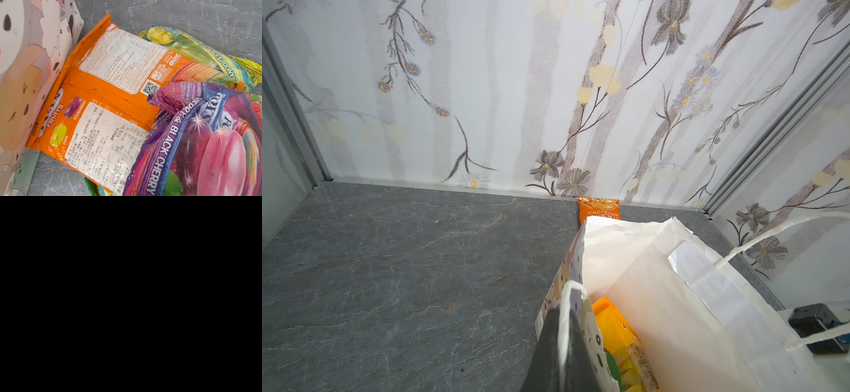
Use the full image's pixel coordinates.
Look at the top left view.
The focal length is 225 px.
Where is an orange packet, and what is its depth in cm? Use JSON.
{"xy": [105, 95], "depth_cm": 17.5}
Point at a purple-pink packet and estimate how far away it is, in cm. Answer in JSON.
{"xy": [212, 181], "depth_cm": 13.4}
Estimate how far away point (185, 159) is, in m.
0.132
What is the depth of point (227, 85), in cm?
18.8
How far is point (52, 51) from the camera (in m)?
0.167
